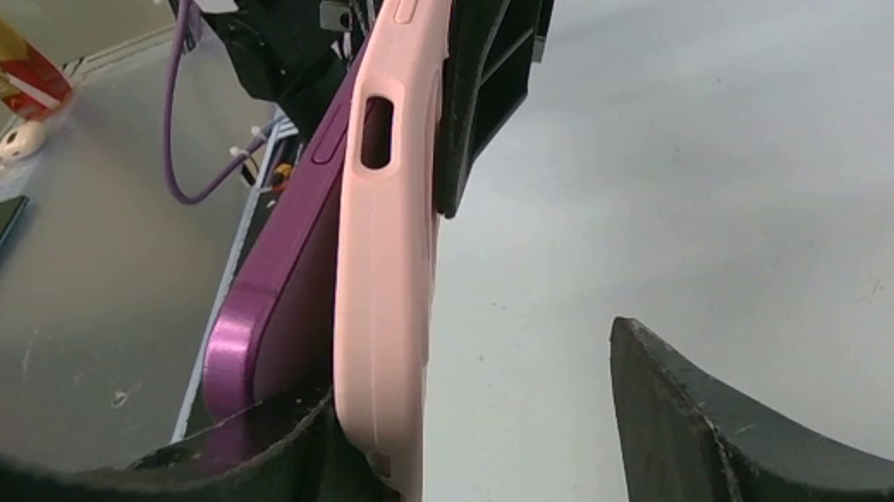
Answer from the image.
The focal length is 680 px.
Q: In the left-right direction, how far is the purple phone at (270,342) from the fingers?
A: 3.9 cm to the left
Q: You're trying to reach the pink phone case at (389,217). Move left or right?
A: left
